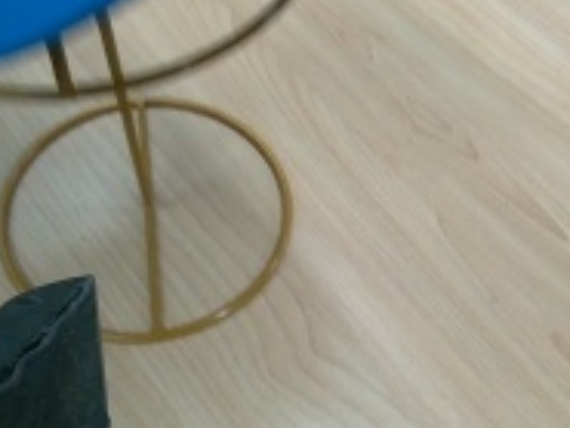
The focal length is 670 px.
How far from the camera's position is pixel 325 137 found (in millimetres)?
407

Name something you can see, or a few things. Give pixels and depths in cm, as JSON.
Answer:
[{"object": "stand", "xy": [149, 223], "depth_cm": 36.3}]

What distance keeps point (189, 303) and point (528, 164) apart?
0.723 feet

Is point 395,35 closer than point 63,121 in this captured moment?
No

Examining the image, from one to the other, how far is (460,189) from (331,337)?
124mm

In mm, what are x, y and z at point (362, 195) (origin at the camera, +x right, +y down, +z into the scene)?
(45, -10, 385)

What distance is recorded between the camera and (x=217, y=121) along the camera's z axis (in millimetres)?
408

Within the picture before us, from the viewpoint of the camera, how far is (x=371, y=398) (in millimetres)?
318

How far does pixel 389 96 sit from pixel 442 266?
124 millimetres

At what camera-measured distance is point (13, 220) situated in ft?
1.192

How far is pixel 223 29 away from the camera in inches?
17.80

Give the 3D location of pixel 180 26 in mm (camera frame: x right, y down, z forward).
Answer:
(-68, -122, 451)

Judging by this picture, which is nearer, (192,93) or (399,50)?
(192,93)

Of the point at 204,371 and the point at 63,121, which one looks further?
the point at 63,121

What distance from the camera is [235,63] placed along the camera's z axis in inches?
17.16

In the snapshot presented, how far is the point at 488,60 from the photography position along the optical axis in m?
0.454

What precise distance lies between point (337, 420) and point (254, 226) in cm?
11.6

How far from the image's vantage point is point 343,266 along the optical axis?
35.8 cm
